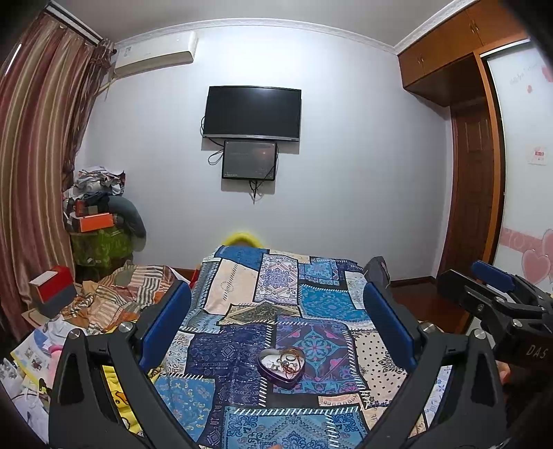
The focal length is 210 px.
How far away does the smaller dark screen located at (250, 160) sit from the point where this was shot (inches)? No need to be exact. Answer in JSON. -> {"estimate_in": 59}
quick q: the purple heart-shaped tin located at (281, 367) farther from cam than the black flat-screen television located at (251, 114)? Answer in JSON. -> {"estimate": false}
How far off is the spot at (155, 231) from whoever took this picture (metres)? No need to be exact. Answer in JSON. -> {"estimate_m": 1.61}
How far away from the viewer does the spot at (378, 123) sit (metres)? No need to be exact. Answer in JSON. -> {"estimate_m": 1.59}
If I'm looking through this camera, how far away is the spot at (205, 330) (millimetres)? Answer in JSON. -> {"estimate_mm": 494}
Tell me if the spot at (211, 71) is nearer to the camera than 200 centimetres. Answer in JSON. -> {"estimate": true}
